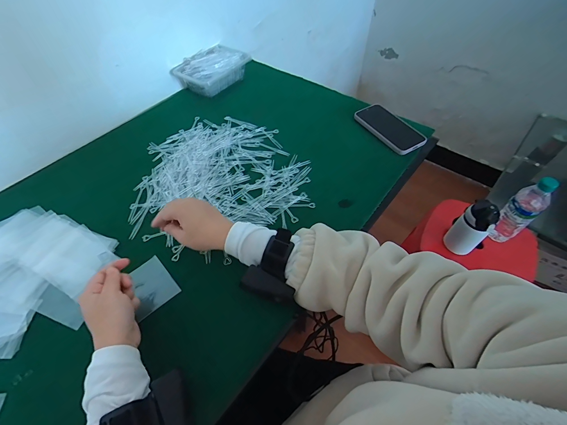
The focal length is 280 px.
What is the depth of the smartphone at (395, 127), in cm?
62.1
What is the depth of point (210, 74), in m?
0.711
